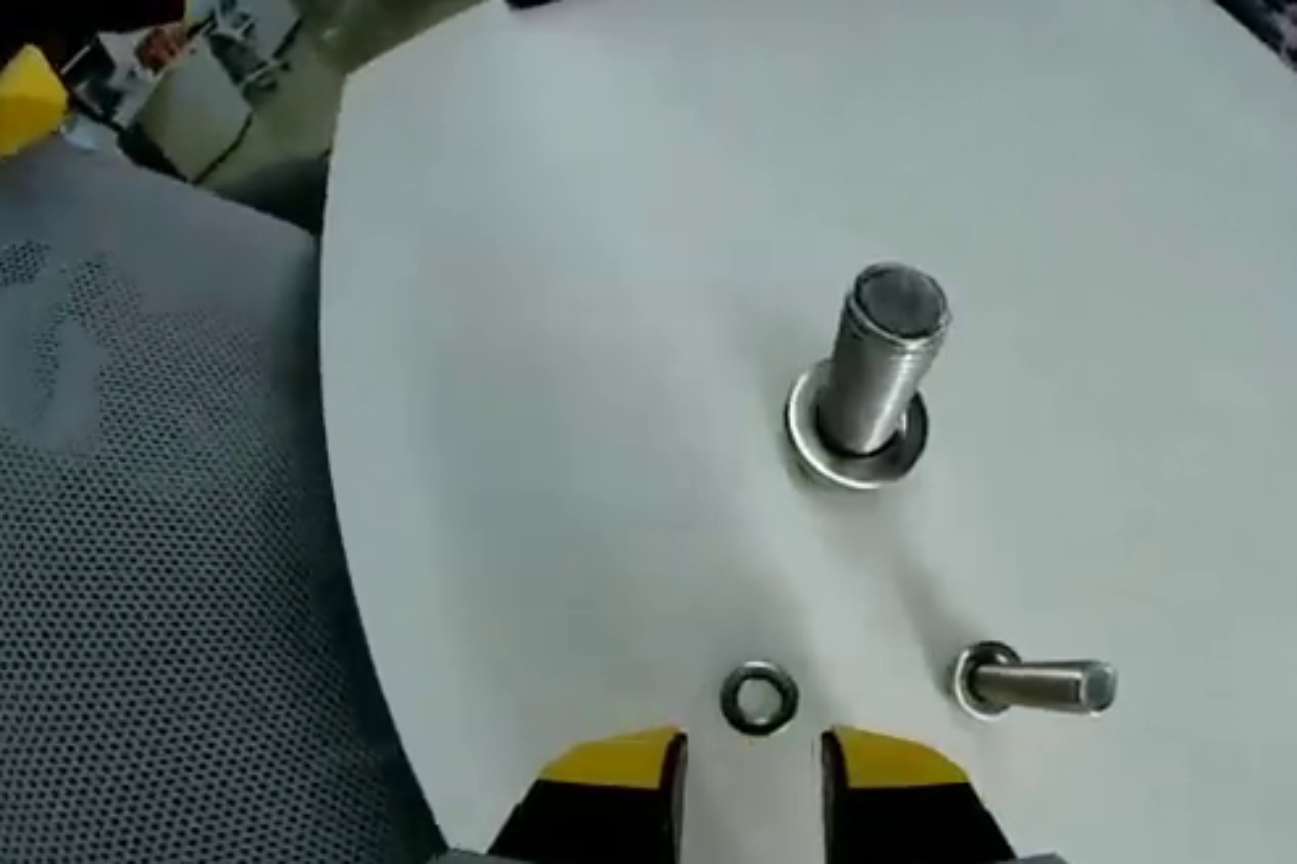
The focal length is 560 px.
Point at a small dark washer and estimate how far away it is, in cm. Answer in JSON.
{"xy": [757, 697], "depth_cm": 13.8}
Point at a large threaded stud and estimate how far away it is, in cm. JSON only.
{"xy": [870, 371], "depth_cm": 10.3}
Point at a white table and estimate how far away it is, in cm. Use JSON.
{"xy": [634, 253], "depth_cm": 18.1}
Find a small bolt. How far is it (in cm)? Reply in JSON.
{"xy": [1035, 686], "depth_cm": 9.4}
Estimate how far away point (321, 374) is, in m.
0.18
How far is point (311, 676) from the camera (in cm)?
14.1
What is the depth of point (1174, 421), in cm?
15.3
